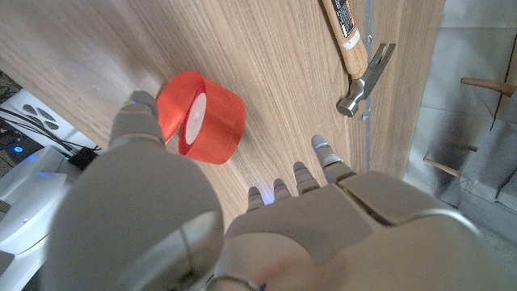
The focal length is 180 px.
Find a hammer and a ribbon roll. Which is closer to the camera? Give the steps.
Hammer: pixel (365, 72), depth ≈ 34.4 cm
Ribbon roll: pixel (198, 104), depth ≈ 20.6 cm
Depths: 20.6 < 34.4
Answer: ribbon roll
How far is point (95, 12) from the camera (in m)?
0.158
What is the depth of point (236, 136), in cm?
19.1
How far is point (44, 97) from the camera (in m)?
0.163
